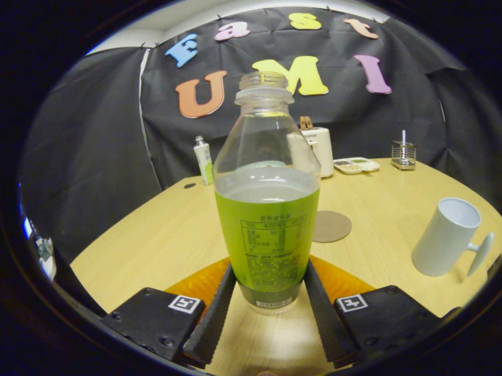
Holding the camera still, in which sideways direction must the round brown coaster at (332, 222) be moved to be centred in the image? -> left
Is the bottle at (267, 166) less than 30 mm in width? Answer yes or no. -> no
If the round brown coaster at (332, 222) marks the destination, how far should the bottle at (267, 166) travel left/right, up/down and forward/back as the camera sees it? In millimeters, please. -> 110 to the right, 77 down, 197 forward
